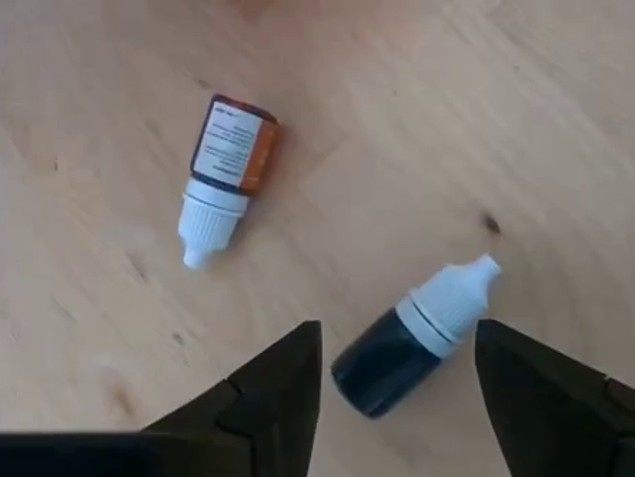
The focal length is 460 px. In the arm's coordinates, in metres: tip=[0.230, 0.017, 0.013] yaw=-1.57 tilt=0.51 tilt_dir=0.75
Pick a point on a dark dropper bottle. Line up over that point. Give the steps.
Dark dropper bottle: pixel (411, 339)
Where the gripper would land: (398, 338)
Gap right in the image ≈ 0.003 m
Gap up in the image ≈ 0.000 m
Image right, in the arm's axes = (cos(yaw), sin(yaw)) = (cos(-1.57), sin(-1.57)) = (0.001, -1.000)
Image up, in the arm's axes = (-sin(yaw), cos(yaw)) = (1.000, 0.001)
Move = gap right × image right + gap up × image up = 0.003 × (0.001, -1.000) + 0.000 × (1.000, 0.001) = (0.000, -0.003) m
New position = tip + move = (0.230, 0.017) + (0.000, -0.003) = (0.230, 0.014) m
Length of the move = √(0.000² + (-0.003)²) = 0.003 m
Lined up before the move (within 0.02 m)? 0.003 < 0.02, so yes
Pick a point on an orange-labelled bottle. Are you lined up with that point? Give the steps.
Orange-labelled bottle: pixel (224, 172)
Where the gripper would land: (398, 338)
Gap right in the image ≈ -0.049 m
Gap up in the image ≈ 0.042 m
Image right, in the arm's axes = (cos(yaw), sin(yaw)) = (cos(-1.57), sin(-1.57)) = (0.001, -1.000)
Image up, in the arm's axes = (-sin(yaw), cos(yaw)) = (1.000, 0.001)
Move = gap right × image right + gap up × image up = -0.049 × (0.001, -1.000) + 0.042 × (1.000, 0.001) = (0.042, 0.049) m
New position = tip + move = (0.230, 0.017) + (0.042, 0.049) = (0.272, 0.066) m
Length of the move = √(0.042² + 0.049²) = 0.065 m
Lined up (within 0.02 m)? 0.065 ≥ 0.02, so no
